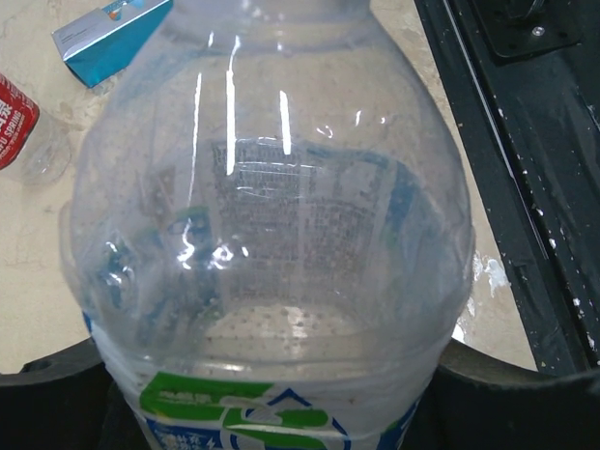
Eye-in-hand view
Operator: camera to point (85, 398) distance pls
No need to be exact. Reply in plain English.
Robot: Estimated at 69 mm.
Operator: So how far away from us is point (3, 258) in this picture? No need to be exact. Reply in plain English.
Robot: Somewhere near 339 mm.
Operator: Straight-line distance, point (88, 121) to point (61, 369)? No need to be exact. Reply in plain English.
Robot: Straight line: 382 mm.
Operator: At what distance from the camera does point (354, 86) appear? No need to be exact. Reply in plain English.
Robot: Roughly 341 mm.
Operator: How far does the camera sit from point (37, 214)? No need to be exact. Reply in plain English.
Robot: The depth is 351 mm.
